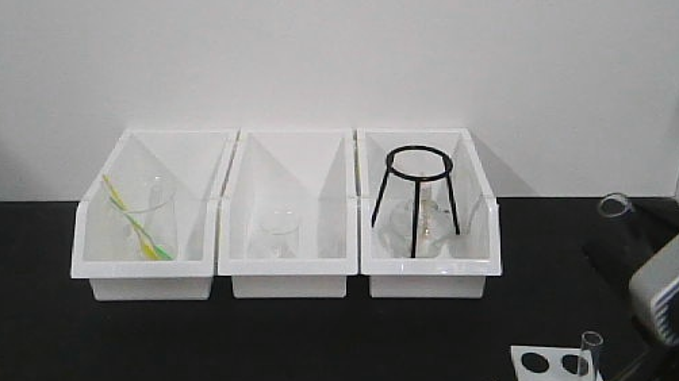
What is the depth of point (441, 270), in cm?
73.0
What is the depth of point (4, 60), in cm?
87.5
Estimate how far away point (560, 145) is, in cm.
93.4
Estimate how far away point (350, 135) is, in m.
0.909
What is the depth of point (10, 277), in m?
0.810
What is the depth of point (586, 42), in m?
0.875
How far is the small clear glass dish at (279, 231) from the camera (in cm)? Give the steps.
Edges: (260, 231), (298, 231)
Physical size ~ 5.0 cm
Size in the image = 298 - 260 = 38 px
Focal length ~ 670 px
Distance from the camera = focal length * physical size / size in the image = 670 * 5.0 / 38 = 88.2 cm
